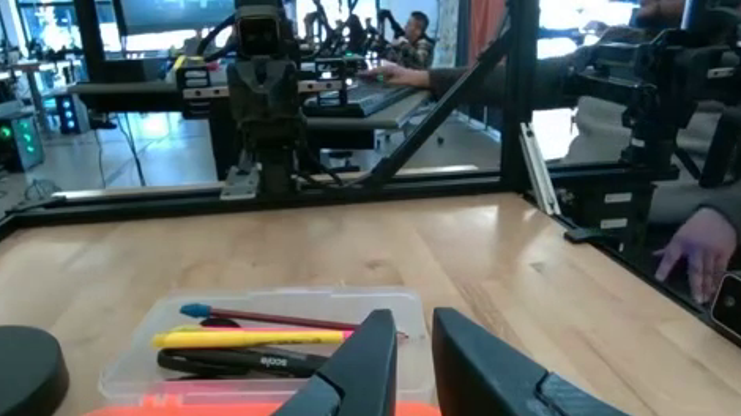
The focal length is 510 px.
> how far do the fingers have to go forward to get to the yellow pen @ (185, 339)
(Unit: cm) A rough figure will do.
24 cm along the approach axis.
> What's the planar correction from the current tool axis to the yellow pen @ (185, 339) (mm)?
Go 145 mm left and 150 mm down.
